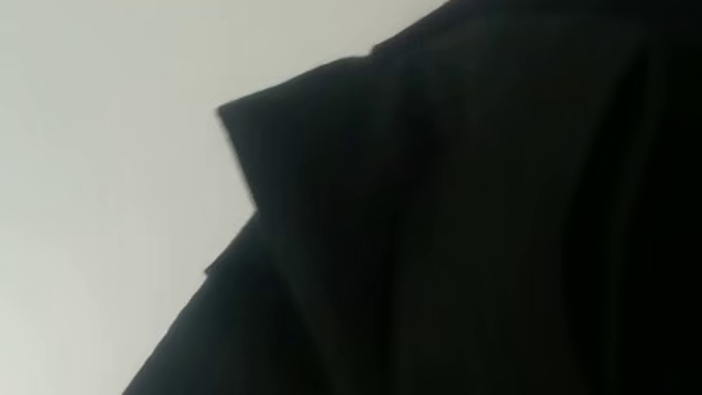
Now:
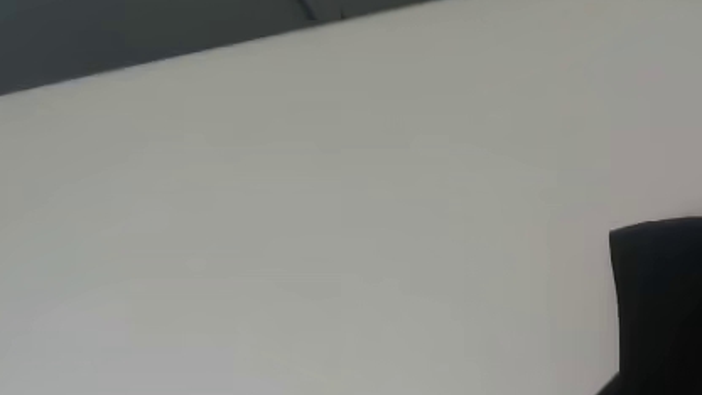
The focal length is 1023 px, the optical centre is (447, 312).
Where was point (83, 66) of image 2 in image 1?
out of view
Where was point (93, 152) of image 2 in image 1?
out of view
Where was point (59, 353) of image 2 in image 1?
out of view
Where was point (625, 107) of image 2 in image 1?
out of view
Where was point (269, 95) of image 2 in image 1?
out of view
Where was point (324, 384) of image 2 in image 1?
out of view
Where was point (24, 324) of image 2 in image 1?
out of view
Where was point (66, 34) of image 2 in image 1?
out of view
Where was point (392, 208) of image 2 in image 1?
out of view
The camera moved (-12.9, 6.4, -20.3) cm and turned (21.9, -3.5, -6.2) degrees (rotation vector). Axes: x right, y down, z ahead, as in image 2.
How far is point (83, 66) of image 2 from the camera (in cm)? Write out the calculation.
Same point in image 1: out of view, so can't triangulate
Depth by eye ≈ 71.3 cm
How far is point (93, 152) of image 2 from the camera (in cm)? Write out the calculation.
Same point in image 1: out of view, so can't triangulate
Depth by eye ≈ 53.1 cm
